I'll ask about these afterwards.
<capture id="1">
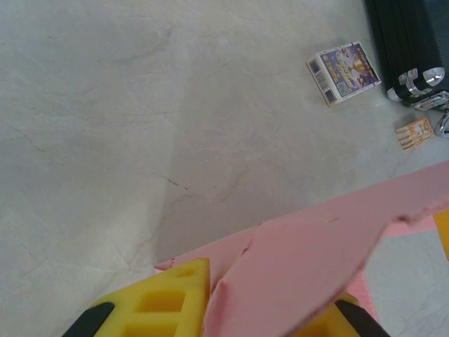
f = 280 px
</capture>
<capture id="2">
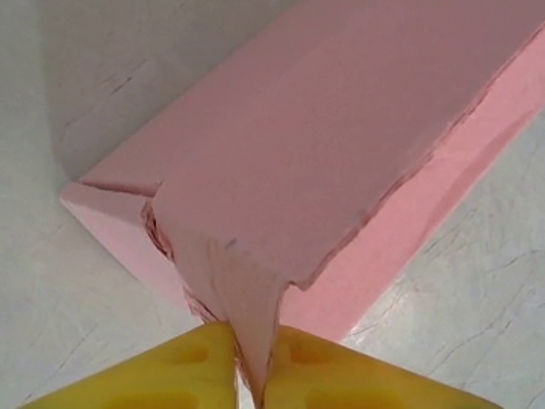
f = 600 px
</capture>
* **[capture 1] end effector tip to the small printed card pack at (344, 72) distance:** 0.299 metres
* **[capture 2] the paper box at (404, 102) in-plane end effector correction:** right 0.022 metres, up 0.039 metres
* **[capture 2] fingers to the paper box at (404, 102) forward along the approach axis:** 0.011 metres
